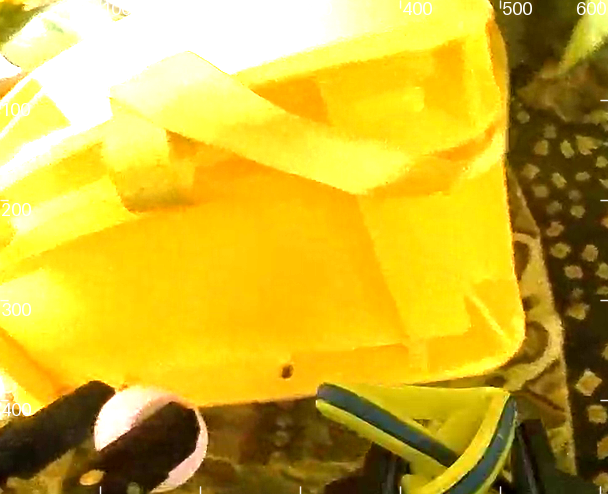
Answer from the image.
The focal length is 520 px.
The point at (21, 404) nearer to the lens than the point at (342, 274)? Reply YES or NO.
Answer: NO
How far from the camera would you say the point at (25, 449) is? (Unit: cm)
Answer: 15.3
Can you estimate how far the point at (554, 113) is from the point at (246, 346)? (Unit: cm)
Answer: 24.3
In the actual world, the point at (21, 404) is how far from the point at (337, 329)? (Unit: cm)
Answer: 21.4
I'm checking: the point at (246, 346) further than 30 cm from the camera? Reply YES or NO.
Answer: NO
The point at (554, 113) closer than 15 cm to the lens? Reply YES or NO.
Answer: NO
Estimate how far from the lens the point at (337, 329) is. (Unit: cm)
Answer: 20.3
